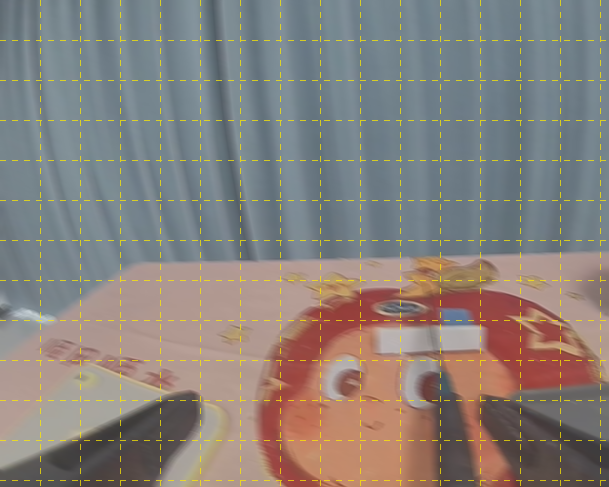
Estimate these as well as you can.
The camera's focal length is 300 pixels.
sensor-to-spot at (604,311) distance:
265 mm
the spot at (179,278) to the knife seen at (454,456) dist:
561 mm
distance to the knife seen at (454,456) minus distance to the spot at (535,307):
-179 mm
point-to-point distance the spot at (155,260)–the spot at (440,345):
1414 mm
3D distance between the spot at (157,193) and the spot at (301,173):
669 mm
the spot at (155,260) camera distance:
1396 mm
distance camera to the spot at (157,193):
1239 mm
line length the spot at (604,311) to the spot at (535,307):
102 mm
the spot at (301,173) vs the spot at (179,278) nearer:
The spot at (179,278)
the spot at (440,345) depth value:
283 mm
